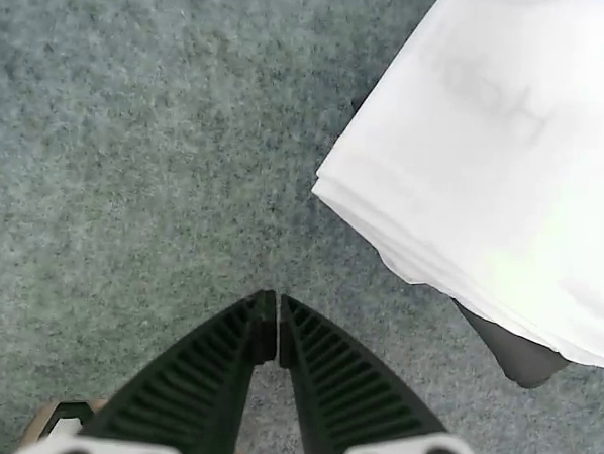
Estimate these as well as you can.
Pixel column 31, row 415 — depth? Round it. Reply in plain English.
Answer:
Roughly 9 inches from the viewpoint.
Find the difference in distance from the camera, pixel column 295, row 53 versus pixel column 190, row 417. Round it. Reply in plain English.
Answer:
5 inches, approximately.
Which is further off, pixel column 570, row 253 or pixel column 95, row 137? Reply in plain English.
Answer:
Pixel column 95, row 137 is farther.
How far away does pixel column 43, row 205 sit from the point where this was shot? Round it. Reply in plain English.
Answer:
9 inches, roughly.
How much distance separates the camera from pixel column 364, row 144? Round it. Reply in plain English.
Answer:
That's 7 inches.
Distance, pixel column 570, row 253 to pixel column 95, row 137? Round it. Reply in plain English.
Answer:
Best guess: 8 inches.
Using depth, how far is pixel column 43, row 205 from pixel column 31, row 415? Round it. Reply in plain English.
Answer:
It comes to 4 inches.
